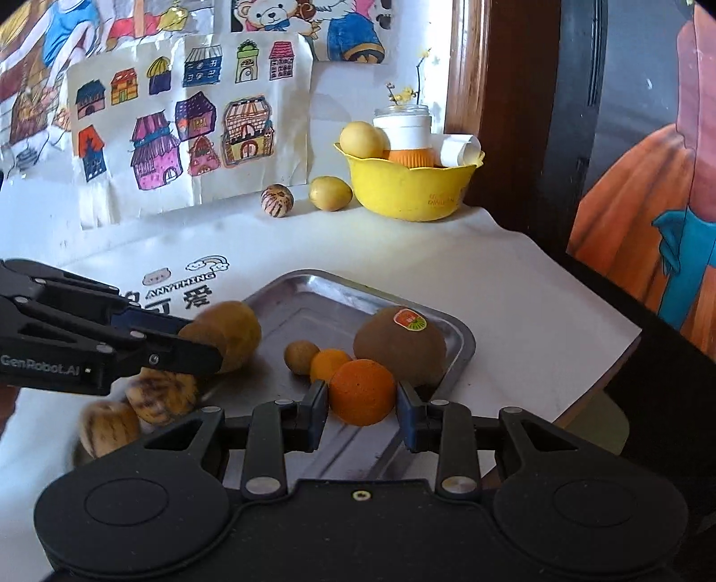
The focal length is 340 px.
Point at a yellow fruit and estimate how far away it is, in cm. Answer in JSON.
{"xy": [330, 193], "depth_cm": 47.2}
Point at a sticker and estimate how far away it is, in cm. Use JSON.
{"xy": [409, 320], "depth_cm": 22.0}
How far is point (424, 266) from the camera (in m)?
0.377
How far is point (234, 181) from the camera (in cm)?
45.4
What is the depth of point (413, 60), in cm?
45.5
